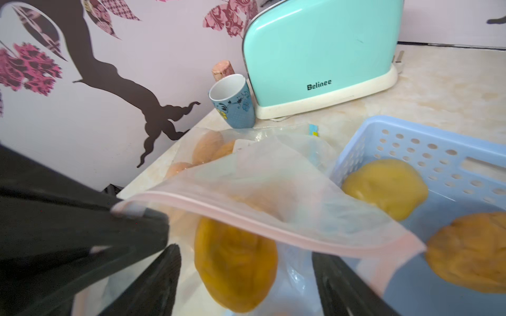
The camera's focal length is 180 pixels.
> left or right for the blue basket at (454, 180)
right
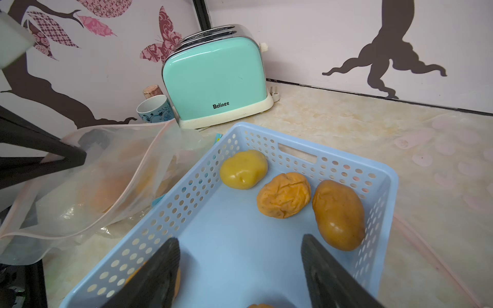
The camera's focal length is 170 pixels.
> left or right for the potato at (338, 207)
right
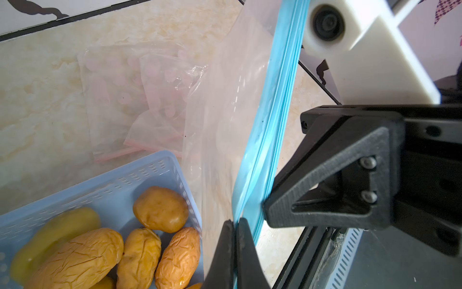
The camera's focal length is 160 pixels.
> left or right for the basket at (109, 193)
left
